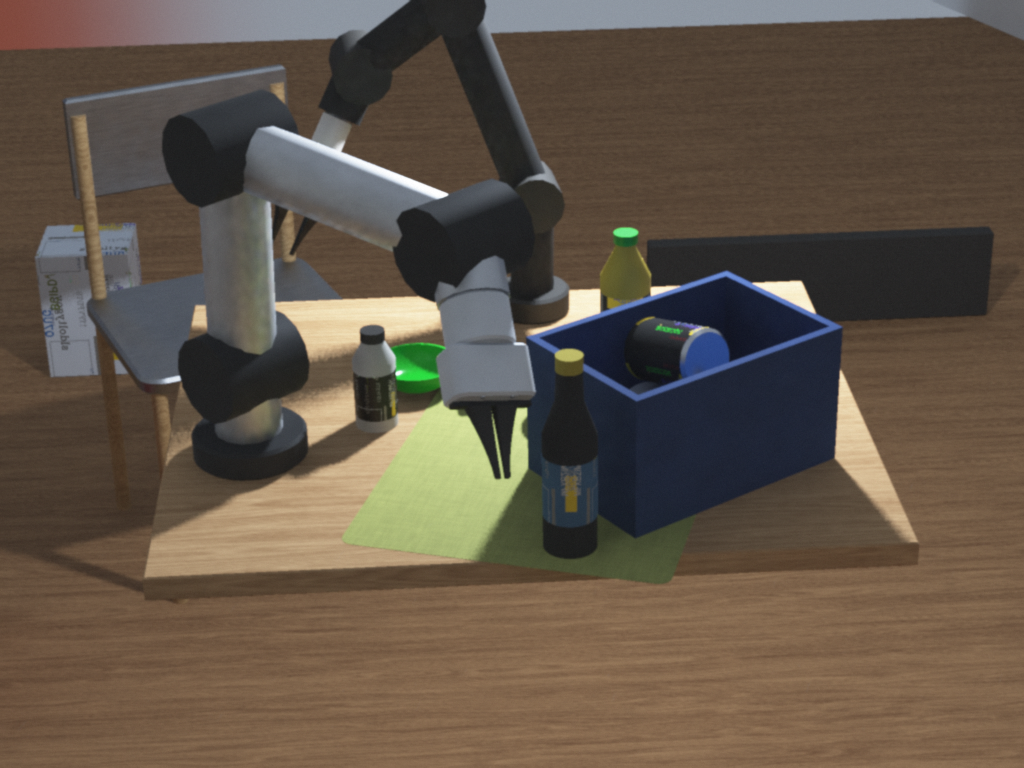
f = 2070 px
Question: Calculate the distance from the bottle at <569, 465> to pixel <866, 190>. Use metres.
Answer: 3.53 meters

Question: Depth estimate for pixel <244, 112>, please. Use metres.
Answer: 2.24 meters

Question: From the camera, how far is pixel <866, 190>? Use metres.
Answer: 5.55 meters

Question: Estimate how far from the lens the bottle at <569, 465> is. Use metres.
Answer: 2.18 meters

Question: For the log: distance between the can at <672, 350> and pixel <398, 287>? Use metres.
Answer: 2.75 meters

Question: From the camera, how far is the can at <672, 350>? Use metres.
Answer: 2.34 meters

